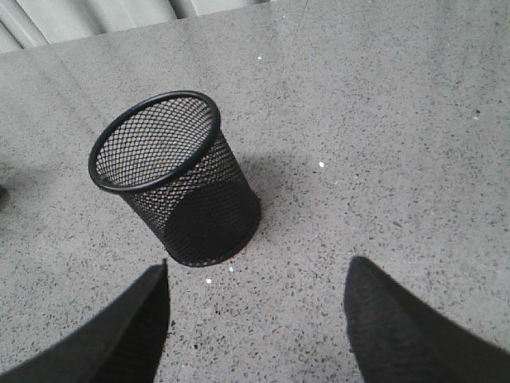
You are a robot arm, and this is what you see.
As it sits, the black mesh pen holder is 9.4 centimeters tall.
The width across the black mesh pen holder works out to 7.5 centimeters.
